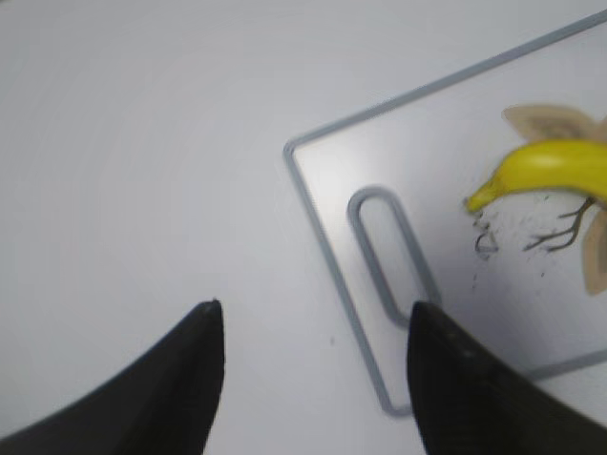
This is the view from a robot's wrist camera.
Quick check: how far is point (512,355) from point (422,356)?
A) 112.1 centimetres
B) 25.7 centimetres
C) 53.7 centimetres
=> B
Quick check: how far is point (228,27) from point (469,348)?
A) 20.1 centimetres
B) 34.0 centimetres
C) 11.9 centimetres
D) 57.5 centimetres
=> B
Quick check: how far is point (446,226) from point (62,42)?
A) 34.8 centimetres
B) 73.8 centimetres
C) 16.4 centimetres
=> A
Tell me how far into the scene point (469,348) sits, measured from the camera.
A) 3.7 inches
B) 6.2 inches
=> A
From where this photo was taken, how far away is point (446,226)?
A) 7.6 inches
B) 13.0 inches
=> B
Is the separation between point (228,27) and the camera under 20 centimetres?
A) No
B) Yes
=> A
